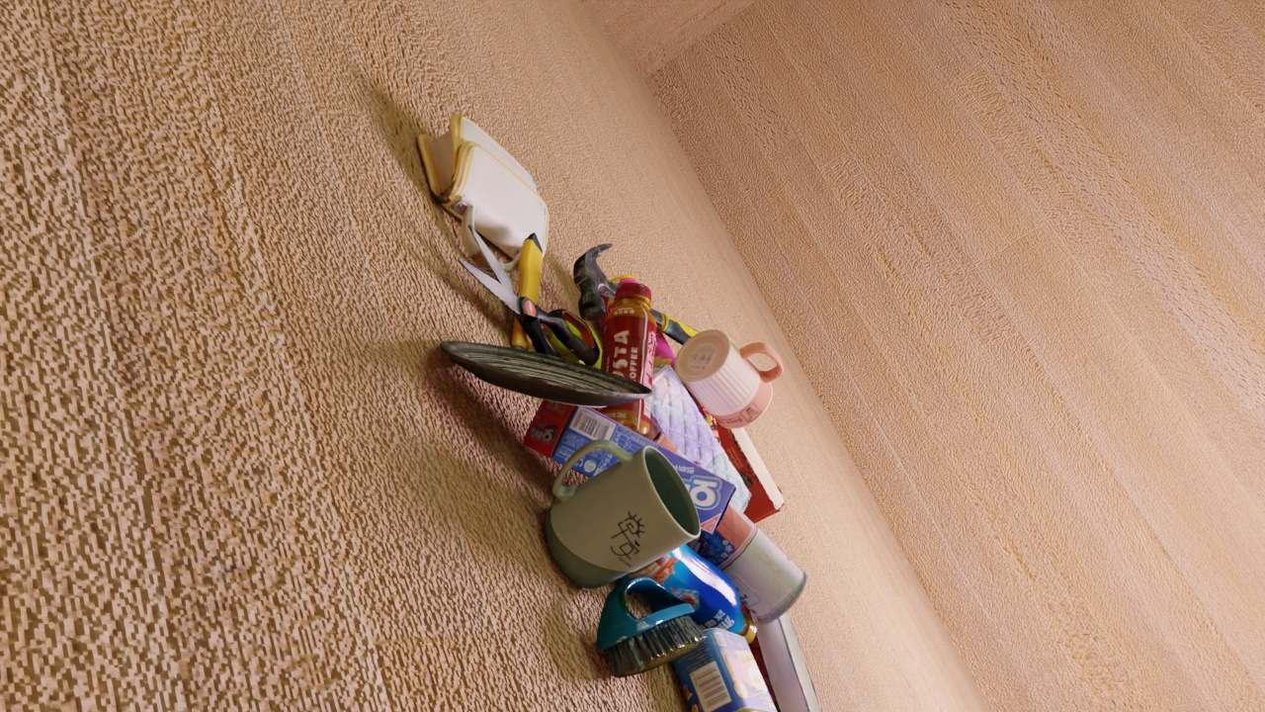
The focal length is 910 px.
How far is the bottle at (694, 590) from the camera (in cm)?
86.5
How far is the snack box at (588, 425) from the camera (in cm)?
82.5
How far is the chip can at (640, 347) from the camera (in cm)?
116.5
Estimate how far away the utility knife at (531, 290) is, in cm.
93.0
